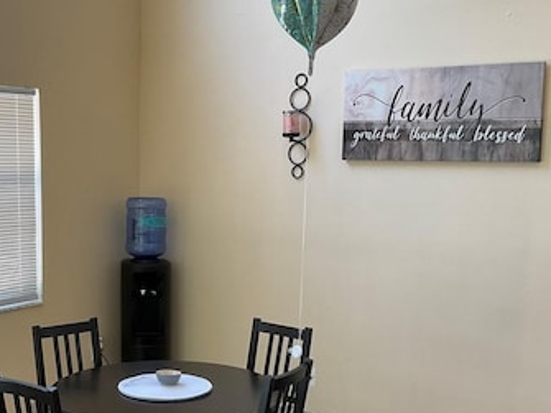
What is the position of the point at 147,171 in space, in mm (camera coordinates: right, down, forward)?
(-858, -230, 5504)

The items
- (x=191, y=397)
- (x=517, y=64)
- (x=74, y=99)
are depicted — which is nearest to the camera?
(x=191, y=397)

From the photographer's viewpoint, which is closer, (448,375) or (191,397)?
(191,397)

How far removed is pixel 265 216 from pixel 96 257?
1.11 meters

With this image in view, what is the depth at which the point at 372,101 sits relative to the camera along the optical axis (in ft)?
15.2

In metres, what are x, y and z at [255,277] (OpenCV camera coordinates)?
(-0.12, 0.44, 5.11)

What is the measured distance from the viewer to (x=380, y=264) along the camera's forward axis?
4650 mm

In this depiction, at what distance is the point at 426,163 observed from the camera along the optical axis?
448cm

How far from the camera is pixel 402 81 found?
14.9 feet

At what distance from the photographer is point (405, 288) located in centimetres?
458

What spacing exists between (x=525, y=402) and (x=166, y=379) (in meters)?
1.97

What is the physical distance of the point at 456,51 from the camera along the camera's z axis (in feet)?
14.5

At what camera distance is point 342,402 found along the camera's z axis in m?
4.81

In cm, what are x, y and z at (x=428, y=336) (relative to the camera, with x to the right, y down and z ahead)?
(82, 70, 451)

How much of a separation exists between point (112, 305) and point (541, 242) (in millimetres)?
2653

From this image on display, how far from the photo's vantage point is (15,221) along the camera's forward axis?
4644 millimetres

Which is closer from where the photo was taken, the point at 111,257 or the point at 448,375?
the point at 448,375

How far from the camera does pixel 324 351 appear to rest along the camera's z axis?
15.9 ft

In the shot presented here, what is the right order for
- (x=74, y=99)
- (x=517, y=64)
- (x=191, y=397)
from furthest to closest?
(x=74, y=99) > (x=517, y=64) > (x=191, y=397)

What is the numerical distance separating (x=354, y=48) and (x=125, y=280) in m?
1.97

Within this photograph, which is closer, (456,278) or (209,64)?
(456,278)

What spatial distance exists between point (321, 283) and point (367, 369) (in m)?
0.56

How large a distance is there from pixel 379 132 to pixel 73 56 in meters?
1.88
